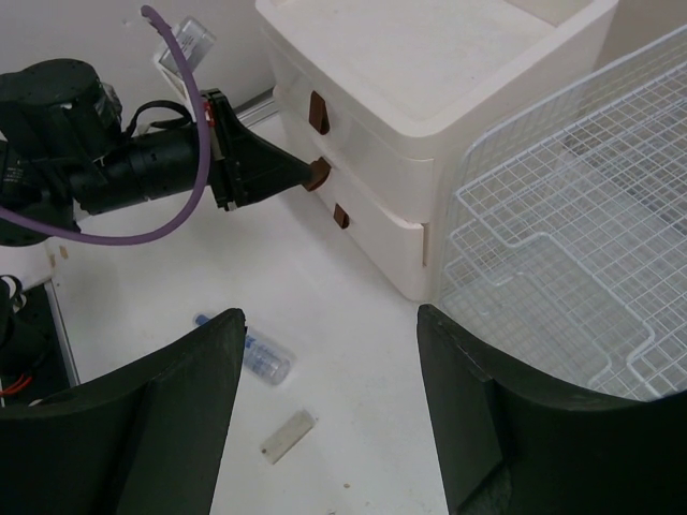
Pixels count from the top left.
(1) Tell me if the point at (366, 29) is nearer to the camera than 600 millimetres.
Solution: yes
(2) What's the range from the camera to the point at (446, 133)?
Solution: approx. 284 millimetres
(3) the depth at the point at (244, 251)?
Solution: approx. 569 millimetres
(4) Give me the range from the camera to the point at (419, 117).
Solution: approx. 307 millimetres
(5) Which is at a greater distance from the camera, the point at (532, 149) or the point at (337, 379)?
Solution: the point at (337, 379)
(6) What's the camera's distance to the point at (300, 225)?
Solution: approx. 579 millimetres
